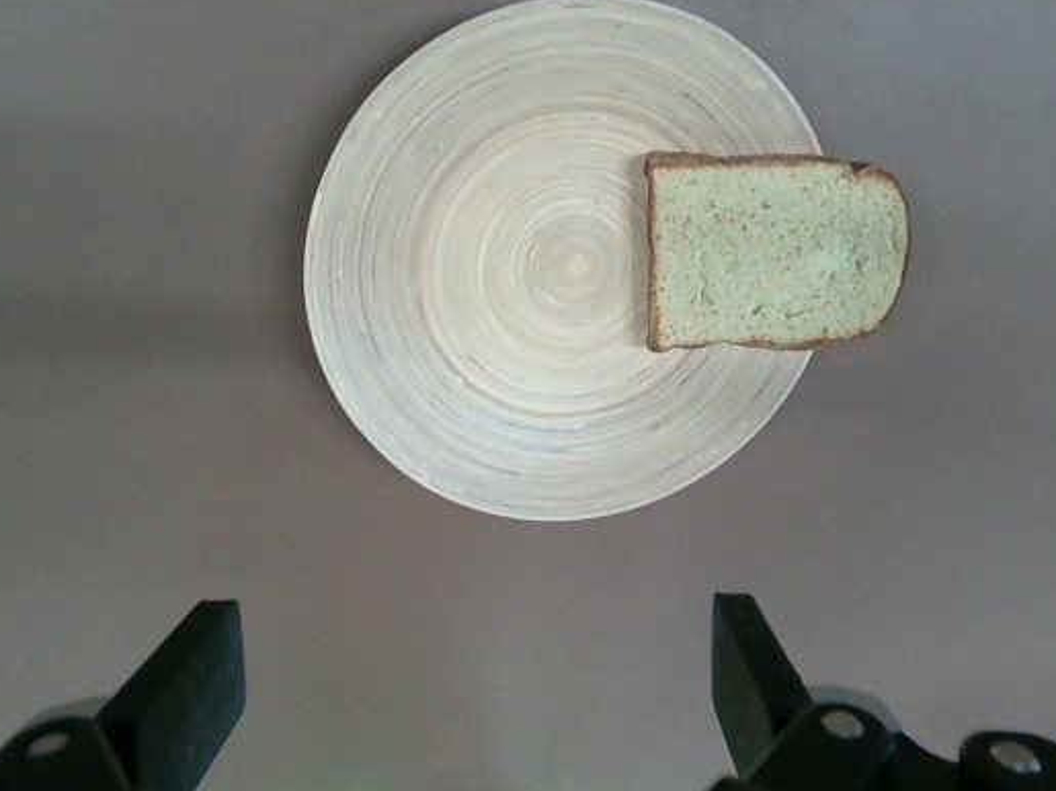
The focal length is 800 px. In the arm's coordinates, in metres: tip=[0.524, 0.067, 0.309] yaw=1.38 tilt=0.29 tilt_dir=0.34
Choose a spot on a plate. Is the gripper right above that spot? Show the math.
Plate: pixel (476, 267)
Where the gripper would land: (431, 246)
Error right in the picture ≈ 0.025 m
Error up in the picture ≈ -0.015 m
Picture right, in the arm's axes = (cos(yaw), sin(yaw)) = (cos(1.38), sin(1.38)) = (0.190, 0.982)
Picture up, in the arm's axes = (-sin(yaw), cos(yaw)) = (-0.982, 0.190)
Move = error right · picture right + error up · picture up = 0.025 · (0.190, 0.982) + (-0.015) · (-0.982, 0.190) = (0.019, 0.022) m
Target = tip + move = (0.524, 0.067) + (0.019, 0.022) = (0.543, 0.089) m
Distance to move = √(0.019² + 0.022²) = 0.029 m
Lined up (within 0.02 m)? 0.029 ≥ 0.02, so no
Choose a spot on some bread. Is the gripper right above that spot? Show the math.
Bread: pixel (778, 253)
Where the gripper would land: (431, 246)
Error right in the picture ≈ 0.192 m
Error up in the picture ≈ -0.006 m
Picture right, in the arm's axes = (cos(yaw), sin(yaw)) = (cos(1.38), sin(1.38)) = (0.190, 0.982)
Picture up, in the arm's axes = (-sin(yaw), cos(yaw)) = (-0.982, 0.190)
Move = error right · picture right + error up · picture up = 0.192 · (0.190, 0.982) + (-0.006) · (-0.982, 0.190) = (0.042, 0.187) m
Target = tip + move = (0.524, 0.067) + (0.042, 0.187) = (0.566, 0.254) m
Distance to move = √(0.042² + 0.187²) = 0.192 m
Lined up (within 0.02 m)? 0.192 ≥ 0.02, so no
